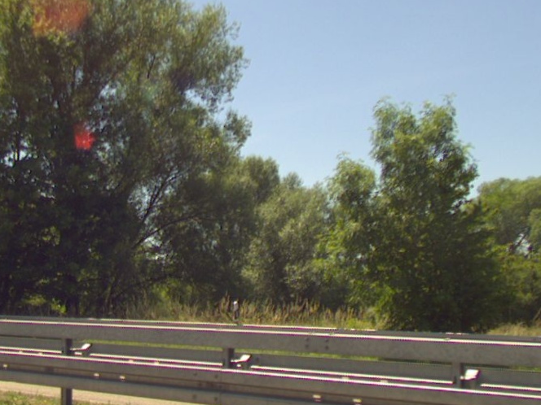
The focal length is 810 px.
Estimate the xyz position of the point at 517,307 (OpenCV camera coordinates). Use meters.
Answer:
(6.10, 2.65, 22.11)

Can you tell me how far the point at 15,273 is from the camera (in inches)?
1247

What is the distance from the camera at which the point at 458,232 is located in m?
22.0

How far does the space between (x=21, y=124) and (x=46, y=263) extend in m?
5.89

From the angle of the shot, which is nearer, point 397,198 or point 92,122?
point 397,198

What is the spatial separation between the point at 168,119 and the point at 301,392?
33.6m

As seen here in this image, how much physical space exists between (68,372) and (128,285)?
29643 millimetres

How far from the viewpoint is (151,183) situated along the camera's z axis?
3805 centimetres

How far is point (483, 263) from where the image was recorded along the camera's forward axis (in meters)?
22.0

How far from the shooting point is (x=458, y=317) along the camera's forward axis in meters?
21.7

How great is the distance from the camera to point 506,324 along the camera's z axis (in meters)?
22.2

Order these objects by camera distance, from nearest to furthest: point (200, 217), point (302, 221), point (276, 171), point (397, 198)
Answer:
1. point (397, 198)
2. point (200, 217)
3. point (302, 221)
4. point (276, 171)

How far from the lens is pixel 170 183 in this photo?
148ft

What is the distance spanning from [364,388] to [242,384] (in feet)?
3.38

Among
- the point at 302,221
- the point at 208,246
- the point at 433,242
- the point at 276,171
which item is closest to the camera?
the point at 433,242

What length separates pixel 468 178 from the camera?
70.9 ft

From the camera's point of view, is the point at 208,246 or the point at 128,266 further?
the point at 208,246

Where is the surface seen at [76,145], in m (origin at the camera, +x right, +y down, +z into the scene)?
(-7.81, -2.29, 32.29)

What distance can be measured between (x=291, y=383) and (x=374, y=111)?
52.7 ft

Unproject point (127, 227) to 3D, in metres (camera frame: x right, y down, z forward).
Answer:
(-6.00, 0.97, 33.93)

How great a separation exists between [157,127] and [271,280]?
29.0m

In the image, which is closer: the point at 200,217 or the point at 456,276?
the point at 456,276

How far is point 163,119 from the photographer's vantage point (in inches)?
1547
